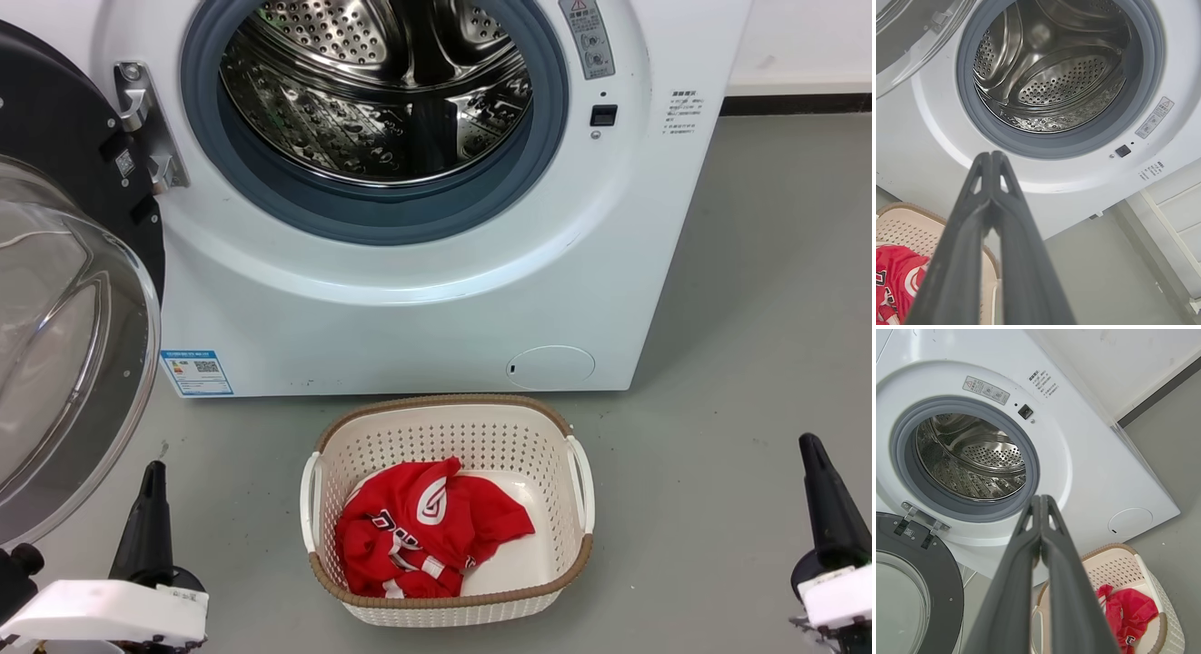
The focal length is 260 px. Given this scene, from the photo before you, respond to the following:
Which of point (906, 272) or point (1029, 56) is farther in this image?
point (1029, 56)

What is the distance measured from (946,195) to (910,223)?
10.8 cm

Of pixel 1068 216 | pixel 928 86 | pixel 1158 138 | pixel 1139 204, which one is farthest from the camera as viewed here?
pixel 1139 204

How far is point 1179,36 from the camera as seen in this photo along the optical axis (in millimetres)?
416

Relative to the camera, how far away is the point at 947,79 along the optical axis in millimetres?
438

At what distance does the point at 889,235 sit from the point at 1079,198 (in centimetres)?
41.1

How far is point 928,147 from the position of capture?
50.4cm

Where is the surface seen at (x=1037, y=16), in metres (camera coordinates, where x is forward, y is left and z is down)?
(0.717, 0.004, -0.413)

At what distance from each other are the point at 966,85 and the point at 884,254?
34.8cm

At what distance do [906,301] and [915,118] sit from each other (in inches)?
12.70

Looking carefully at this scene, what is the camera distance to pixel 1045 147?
54.5cm

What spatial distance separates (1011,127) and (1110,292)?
97.7 centimetres

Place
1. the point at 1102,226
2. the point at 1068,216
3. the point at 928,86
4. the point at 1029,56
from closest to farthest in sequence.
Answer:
1. the point at 928,86
2. the point at 1068,216
3. the point at 1029,56
4. the point at 1102,226

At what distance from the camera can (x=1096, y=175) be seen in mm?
583

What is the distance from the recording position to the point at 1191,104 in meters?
0.48

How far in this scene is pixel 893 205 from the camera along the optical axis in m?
0.44

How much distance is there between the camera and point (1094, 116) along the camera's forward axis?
0.54 m

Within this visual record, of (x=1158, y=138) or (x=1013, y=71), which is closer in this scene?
(x=1158, y=138)

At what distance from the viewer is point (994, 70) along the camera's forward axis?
0.80 metres

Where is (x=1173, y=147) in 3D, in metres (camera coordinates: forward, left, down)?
(0.525, -0.248, -0.030)

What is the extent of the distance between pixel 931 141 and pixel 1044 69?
45.4 centimetres

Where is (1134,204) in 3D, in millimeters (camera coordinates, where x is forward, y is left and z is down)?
(1990, -662, 294)

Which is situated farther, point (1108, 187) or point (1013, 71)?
point (1013, 71)
